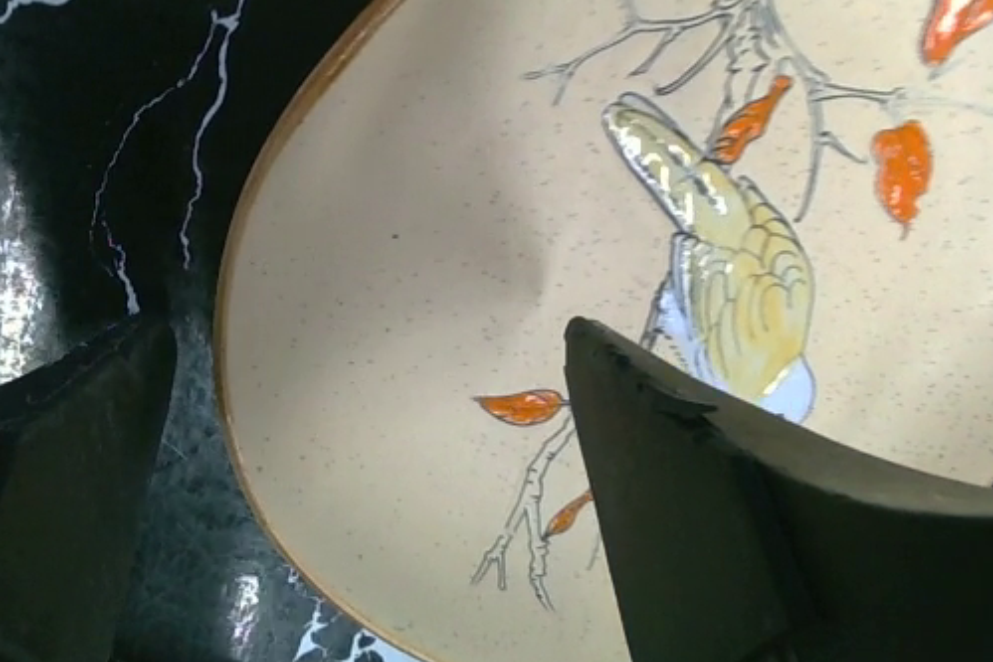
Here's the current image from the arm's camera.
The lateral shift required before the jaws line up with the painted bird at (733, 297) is 82mm right.
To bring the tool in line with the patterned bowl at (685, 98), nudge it right.
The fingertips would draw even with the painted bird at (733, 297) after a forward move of 21mm.
